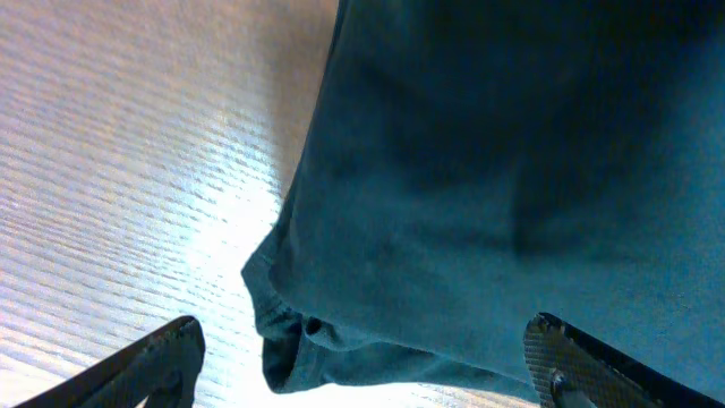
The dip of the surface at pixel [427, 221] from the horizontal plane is 6°.
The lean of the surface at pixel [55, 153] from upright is 90°.
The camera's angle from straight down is 17°.
